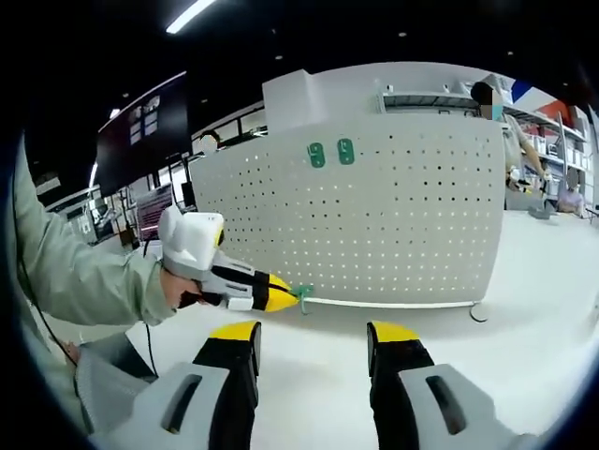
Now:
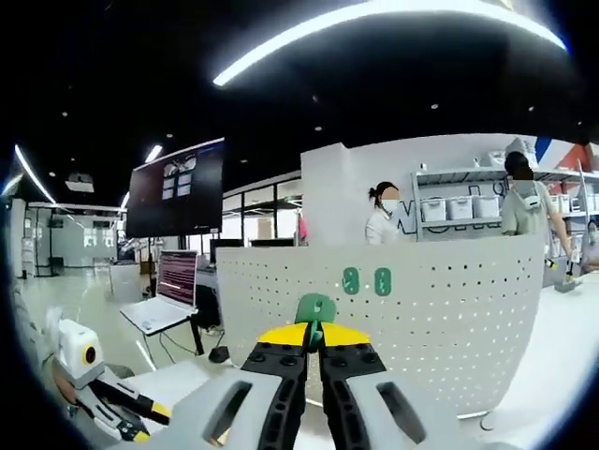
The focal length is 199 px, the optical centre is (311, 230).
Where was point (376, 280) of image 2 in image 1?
[339, 151]
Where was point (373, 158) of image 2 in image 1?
[338, 82]
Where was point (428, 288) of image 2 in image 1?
[388, 154]
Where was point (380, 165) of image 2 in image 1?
[345, 90]
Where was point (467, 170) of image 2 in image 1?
[436, 94]
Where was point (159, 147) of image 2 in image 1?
[117, 111]
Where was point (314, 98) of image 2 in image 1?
[273, 31]
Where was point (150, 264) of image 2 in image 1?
[129, 233]
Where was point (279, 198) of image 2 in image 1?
[244, 132]
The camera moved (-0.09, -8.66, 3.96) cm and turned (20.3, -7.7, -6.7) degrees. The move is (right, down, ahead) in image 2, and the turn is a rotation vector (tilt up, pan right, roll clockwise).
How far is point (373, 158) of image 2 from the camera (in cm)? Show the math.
Match in image 1: (338, 82)
Lens distortion: too large to triangulate
Depth by eye ≈ 271.6 cm
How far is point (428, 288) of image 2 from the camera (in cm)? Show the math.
Match in image 1: (388, 154)
Lens distortion: too large to triangulate
Depth by eye ≈ 24.5 cm
